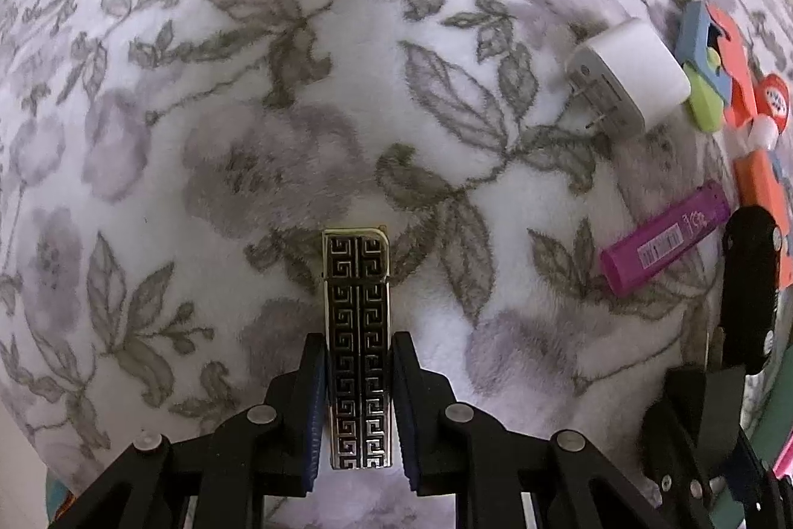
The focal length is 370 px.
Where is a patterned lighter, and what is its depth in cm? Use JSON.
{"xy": [358, 335], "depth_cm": 10.9}
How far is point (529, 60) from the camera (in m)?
0.126
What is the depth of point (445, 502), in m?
0.117
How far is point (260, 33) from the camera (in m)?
0.140
